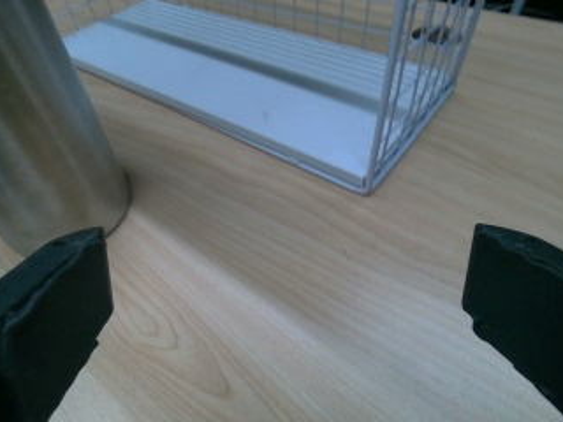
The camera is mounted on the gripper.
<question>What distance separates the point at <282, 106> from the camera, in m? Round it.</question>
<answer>0.31 m</answer>
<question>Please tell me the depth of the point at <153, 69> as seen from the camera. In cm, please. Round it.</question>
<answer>36 cm</answer>
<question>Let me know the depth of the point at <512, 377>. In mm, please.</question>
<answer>185 mm</answer>
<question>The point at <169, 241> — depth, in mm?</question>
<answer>240 mm</answer>
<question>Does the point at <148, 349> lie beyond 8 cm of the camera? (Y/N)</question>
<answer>Y</answer>
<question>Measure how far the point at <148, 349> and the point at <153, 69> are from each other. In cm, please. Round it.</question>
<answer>27 cm</answer>
